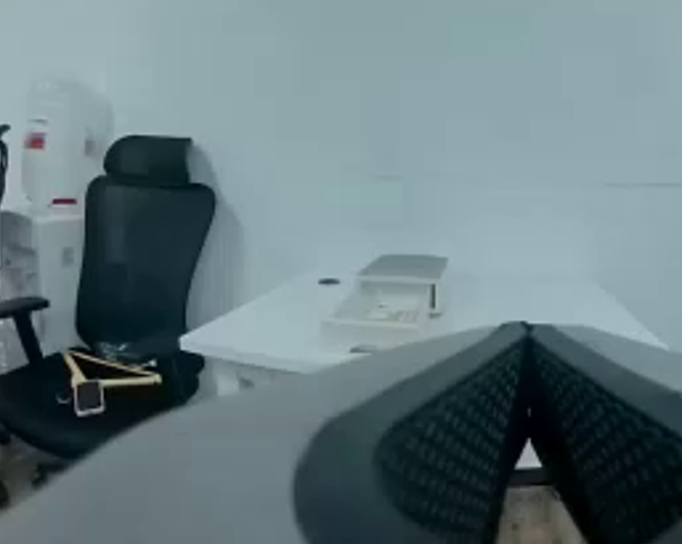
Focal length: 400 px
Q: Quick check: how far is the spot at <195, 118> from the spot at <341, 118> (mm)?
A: ~548mm.
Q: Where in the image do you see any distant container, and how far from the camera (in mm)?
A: <396, 285>, 960mm
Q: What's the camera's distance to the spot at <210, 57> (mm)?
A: ~1379mm.
